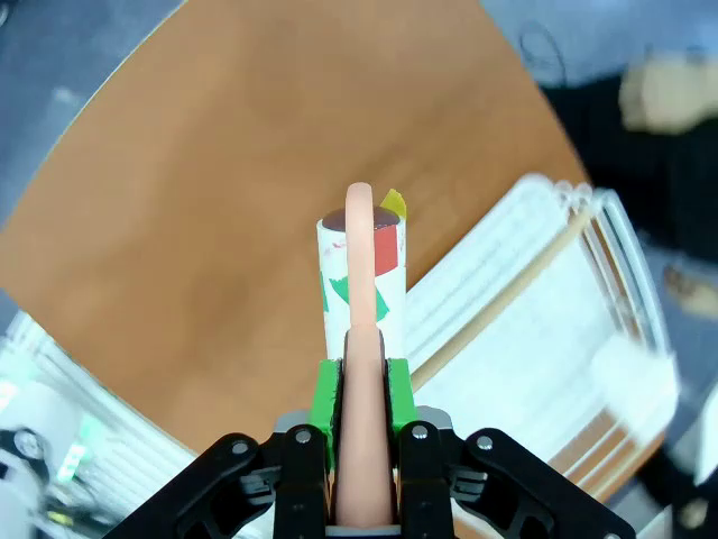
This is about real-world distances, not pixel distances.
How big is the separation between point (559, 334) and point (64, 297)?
0.604m

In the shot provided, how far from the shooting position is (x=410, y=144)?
15.33 inches

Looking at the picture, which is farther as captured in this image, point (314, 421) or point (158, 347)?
point (158, 347)

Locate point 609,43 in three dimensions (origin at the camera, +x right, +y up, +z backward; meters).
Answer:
(1.049, 0.970, -1.266)

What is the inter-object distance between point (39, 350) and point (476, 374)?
0.578 meters

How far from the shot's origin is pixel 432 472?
0.092m

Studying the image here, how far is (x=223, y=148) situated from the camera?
0.352 m

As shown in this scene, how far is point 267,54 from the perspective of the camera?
1.092 feet

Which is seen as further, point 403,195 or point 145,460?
point 145,460

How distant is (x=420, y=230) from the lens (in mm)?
421

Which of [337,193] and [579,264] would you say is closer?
[337,193]

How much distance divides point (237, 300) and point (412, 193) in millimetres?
208

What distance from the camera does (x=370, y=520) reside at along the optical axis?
94 mm

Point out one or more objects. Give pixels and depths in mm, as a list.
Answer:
- table (203, 225): 369 mm
- roller (359, 264): 152 mm

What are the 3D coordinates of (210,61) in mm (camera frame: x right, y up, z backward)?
(-136, 198, -322)

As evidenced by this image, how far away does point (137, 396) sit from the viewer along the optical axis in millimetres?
401

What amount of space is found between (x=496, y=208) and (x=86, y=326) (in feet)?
1.504

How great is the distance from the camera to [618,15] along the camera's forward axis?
1231mm
